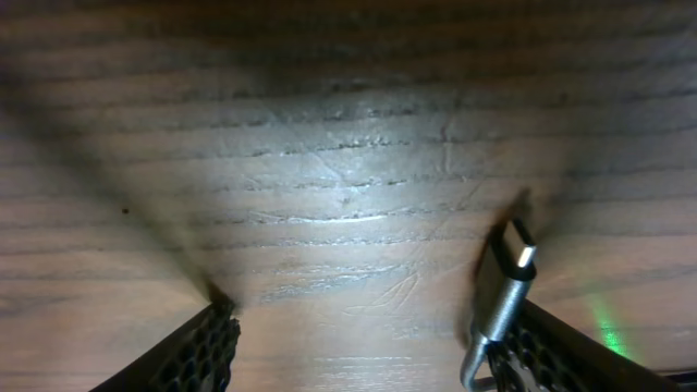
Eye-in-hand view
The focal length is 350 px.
1. What is the distance between the camera and the spot at x=606, y=259? (Unit: metres)
Around 0.082 meters
2. Identify the one closer to the camera: the spot at x=611, y=97 or the spot at x=267, y=264.
The spot at x=611, y=97
3. Give the depth of the spot at x=523, y=280 relative to the camera. (Unit: metres)
Around 0.069 meters
4. What depth does the camera see the spot at x=355, y=195 at? (Unit: metres)
Around 0.061 meters
